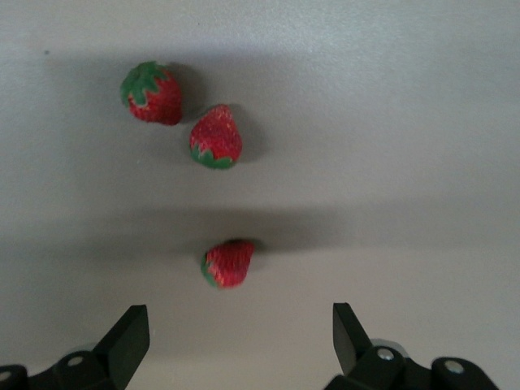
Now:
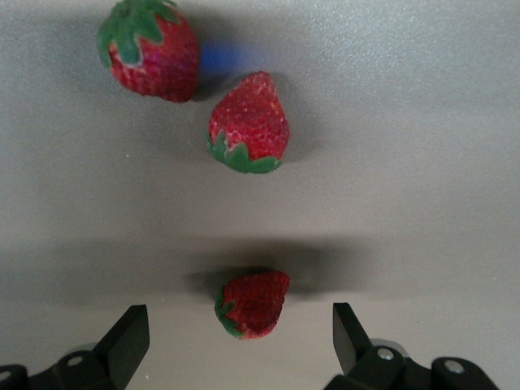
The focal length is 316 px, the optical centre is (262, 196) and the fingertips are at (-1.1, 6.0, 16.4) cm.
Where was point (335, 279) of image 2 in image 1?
[301, 238]
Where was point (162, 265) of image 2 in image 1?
[160, 235]
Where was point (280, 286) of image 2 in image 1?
[247, 249]
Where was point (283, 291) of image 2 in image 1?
[249, 255]
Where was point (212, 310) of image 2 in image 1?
[197, 267]
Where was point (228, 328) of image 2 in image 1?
[209, 280]
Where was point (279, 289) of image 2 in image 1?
[245, 251]
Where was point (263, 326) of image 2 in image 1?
[235, 279]
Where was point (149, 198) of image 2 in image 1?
[151, 189]
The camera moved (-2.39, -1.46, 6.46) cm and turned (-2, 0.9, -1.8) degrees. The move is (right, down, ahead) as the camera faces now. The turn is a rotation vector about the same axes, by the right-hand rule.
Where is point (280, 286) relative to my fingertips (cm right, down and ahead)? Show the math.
In image 1: (247, 249)
Lens distortion: small
Corrected for the turn = (247, 249) rotated by (2, -0.9, 1.8) degrees = (241, 237)
Parallax in y = 237 − 286 = -49 px
Pixels from centre = 237 − 196 = 41 px
Depth = (focal length × move down − pixels from centre × move ahead) ÷ parallax = (316 × (-1.46) − 41 × 6.46) ÷ (-49) = (-461.36 − 264.86) ÷ (-49) = -726.22 ÷ (-49) = 14.8 cm
Right of the camera = (x − centre x) × depth ÷ focal length = (280 − 262) × 14.8 ÷ 316 = 0.8 cm
Down from the camera = (y − centre y) × depth ÷ focal length = (286 − 196) × 14.8 ÷ 316 = 4.2 cm
From the fingertips = (right, down, depth) − fingertips = (0.8, 4.2, 14.8) − (-1.1, 6.0, 16.4) = (1.9, -1.8, -1.6) cm
Between the fingers? no
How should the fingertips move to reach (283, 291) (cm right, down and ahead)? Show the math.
In image 1: (249, 255)
Lens distortion: small
Corrected for the turn = (249, 255) rotated by (2, -0.9, 1.8) degrees = (242, 243)
Parallax in y = 243 − 291 = -48 px
Pixels from centre = 243 − 196 = 47 px
Depth = (focal length × move down − pixels from centre × move ahead) ÷ parallax = (316 × (-1.46) − 47 × 6.46) ÷ (-48) = (-461.36 − 303.62) ÷ (-48) = -764.98 ÷ (-48) = 15.9 cm
Right of the camera = (x − centre x) × depth ÷ focal length = (283 − 262) × 15.9 ÷ 316 = 1.1 cm
Down from the camera = (y − centre y) × depth ÷ focal length = (291 − 196) × 15.9 ÷ 316 = 4.8 cm
From the fingertips = (right, down, depth) − fingertips = (1.1, 4.8, 15.9) − (-1.1, 6.0, 16.4) = (2.2, -1.2, -0.5) cm
Between the fingers? maybe
